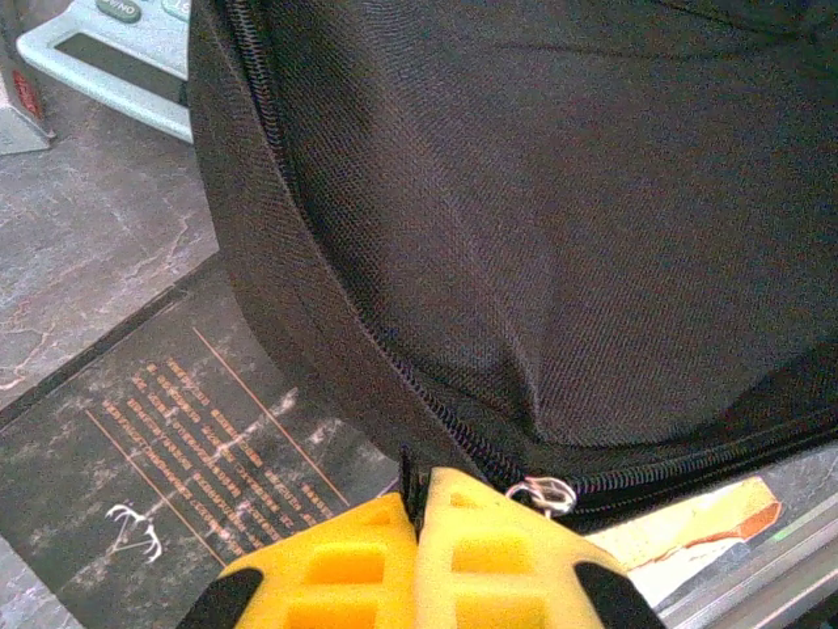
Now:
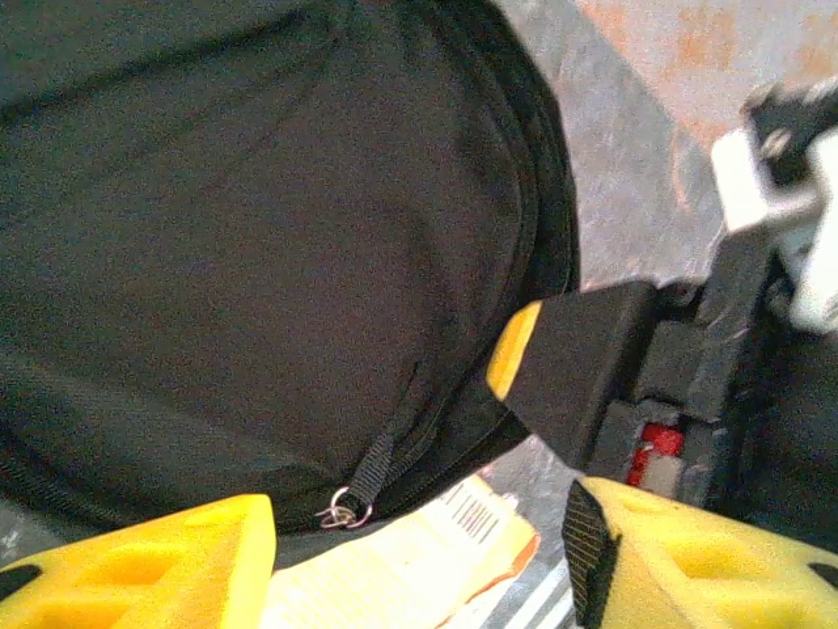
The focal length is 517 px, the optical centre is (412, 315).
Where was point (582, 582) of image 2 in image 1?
on the gripper
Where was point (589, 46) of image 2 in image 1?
out of view
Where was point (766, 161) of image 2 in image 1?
out of view
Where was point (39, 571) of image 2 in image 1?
on the gripper
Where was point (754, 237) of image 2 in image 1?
moved
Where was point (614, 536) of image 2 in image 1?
on the gripper
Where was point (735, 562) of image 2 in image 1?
on the gripper
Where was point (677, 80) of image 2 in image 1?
out of view
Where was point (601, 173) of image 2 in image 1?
out of view
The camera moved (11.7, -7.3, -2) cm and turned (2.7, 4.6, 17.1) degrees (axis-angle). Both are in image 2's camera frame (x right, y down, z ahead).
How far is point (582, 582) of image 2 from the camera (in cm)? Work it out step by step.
Match in image 1: it moves with the camera, so can't triangulate
Depth by eye: about 8.5 cm
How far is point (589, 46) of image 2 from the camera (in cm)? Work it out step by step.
Match in image 1: out of view, so can't triangulate
Depth by eye: about 43.7 cm
